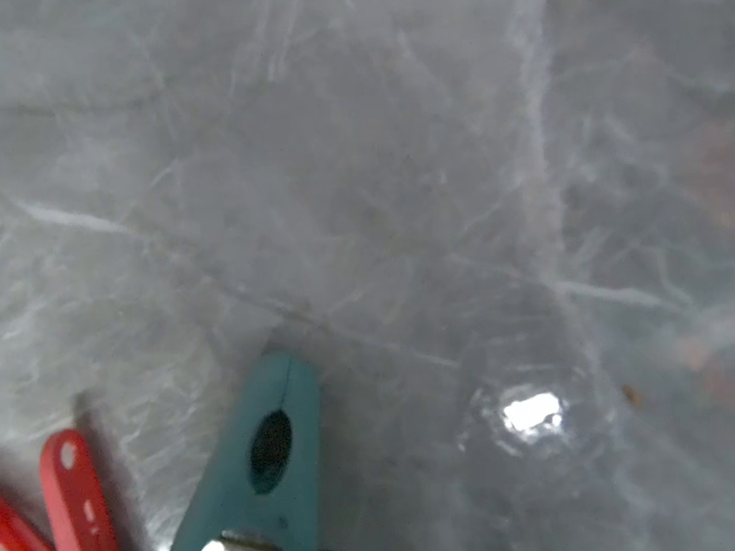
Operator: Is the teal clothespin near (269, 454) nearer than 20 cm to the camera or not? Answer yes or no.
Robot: yes
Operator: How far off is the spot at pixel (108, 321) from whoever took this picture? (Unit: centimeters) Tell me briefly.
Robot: About 8.9 cm.
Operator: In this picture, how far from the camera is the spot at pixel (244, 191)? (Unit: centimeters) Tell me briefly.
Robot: I'd estimate 8.9 cm.
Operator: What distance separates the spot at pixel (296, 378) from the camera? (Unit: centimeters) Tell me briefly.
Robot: Looks like 8.9 cm.
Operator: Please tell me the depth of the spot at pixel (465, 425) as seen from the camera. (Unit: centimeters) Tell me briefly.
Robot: Estimated at 9.6 cm.
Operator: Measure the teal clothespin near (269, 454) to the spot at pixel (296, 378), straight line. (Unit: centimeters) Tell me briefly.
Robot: Roughly 1.5 cm.
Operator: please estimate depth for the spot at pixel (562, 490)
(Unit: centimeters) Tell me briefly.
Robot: 9.8 cm from the camera.
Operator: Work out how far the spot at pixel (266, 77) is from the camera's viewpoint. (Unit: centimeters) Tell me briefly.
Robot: The camera is 8.7 cm from the spot at pixel (266, 77).
